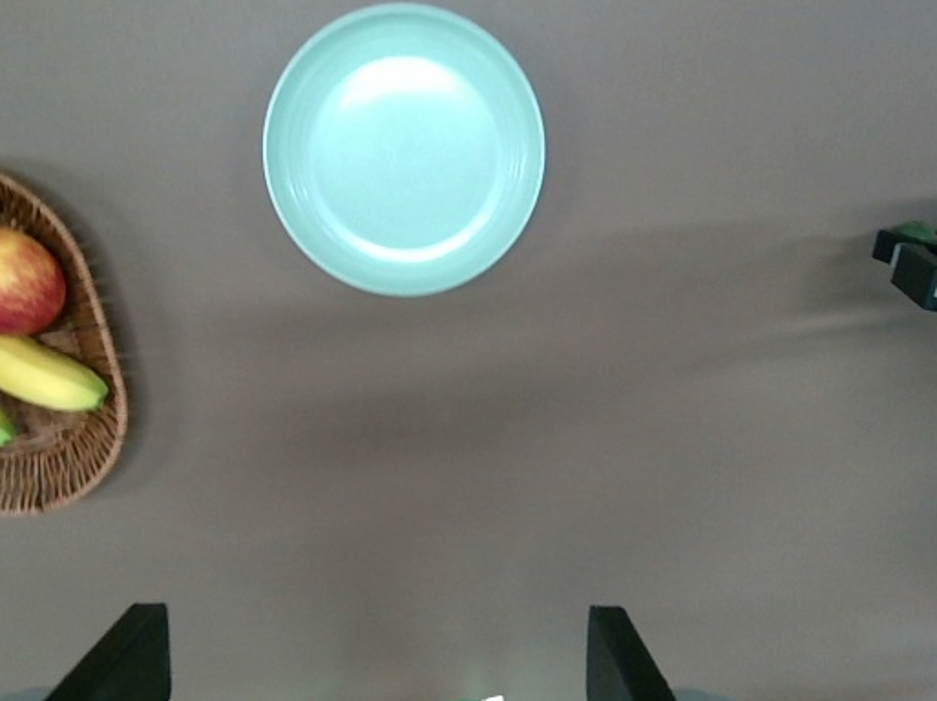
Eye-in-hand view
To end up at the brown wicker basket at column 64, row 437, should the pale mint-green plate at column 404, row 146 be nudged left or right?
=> Left
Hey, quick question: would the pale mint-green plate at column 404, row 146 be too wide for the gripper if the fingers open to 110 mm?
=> Yes
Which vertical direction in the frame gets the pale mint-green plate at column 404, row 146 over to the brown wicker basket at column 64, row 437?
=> Down
